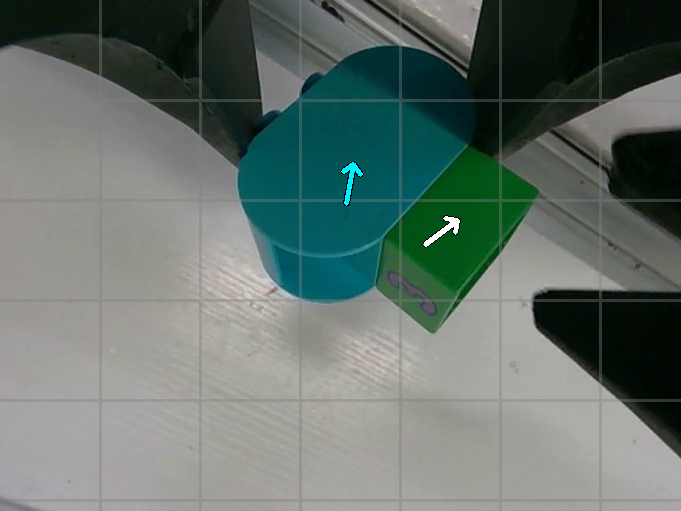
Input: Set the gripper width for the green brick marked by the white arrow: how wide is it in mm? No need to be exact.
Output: About 20 millimeters.
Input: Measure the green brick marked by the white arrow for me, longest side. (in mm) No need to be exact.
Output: About 41 millimeters.
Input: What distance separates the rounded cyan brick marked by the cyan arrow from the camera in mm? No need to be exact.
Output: About 121 millimeters.
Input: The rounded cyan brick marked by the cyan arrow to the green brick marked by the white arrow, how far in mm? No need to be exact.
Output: About 26 millimeters.
